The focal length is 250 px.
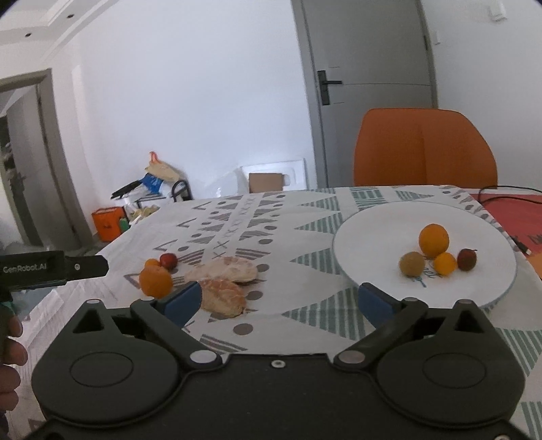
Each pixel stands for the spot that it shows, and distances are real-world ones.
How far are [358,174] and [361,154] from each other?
56 mm

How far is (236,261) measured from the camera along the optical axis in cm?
29.0

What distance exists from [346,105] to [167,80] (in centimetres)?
133.9

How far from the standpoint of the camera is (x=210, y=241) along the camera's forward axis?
365 mm

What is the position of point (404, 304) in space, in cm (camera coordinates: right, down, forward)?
(4.8, 3.0, 8.4)

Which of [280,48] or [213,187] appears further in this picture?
[213,187]

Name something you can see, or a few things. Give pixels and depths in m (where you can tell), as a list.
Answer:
- black cable [506, 197]
- orange chair [423, 149]: 0.662 m
- brownish fruit [412, 265]: 0.228 m
- small orange fruit [445, 263]: 0.217 m
- white plate [373, 230]: 0.294 m
- dark red fruit [467, 259]: 0.214 m

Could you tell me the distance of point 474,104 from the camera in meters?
0.869

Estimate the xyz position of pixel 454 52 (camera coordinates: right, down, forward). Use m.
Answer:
(0.964, -0.944, 0.887)

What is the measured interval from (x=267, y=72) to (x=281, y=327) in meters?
1.660

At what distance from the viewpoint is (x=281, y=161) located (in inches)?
67.68

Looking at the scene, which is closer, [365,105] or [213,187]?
[365,105]

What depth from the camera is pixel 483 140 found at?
55.0 cm

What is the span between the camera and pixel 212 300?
0.245m

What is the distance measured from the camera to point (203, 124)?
170.2 cm

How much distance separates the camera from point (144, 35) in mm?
1416

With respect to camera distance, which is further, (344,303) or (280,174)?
(280,174)

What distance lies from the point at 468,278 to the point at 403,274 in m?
0.076
